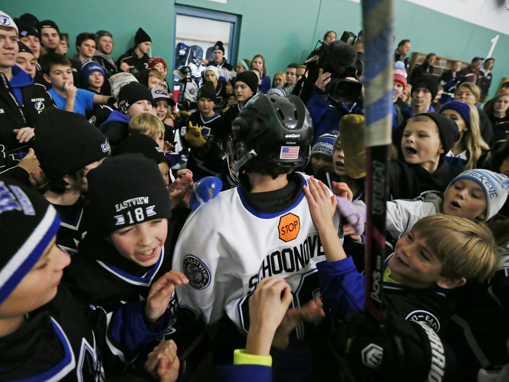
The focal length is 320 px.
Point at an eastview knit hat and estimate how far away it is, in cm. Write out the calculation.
Position in the image: (125, 193)
Edges: (88, 209), (162, 178)
Size in pixels = sqrt((162 - 88)**2 + (209 - 178)**2) = 80 px
True size ~ 21.5 cm
Depth = focal length * true size / size in pixels = 320 * 21.5 / 80 = 86.0 cm
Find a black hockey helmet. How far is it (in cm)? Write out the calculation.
Position in the image: (270, 134)
Edges: (227, 156), (308, 113)
Size in pixels = sqrt((308 - 227)**2 + (156 - 113)**2) = 92 px
True size ~ 25.5 cm
Depth = focal length * true size / size in pixels = 320 * 25.5 / 92 = 88.7 cm
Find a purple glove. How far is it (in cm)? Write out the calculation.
Position in the image: (352, 214)
Edges: (337, 195), (364, 231)
Size in pixels = sqrt((364 - 337)**2 + (231 - 195)**2) = 45 px
True size ~ 13.4 cm
Depth = focal length * true size / size in pixels = 320 * 13.4 / 45 = 95.3 cm
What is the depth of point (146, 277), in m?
0.957
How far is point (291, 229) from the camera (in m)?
0.893
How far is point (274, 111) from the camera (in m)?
0.882
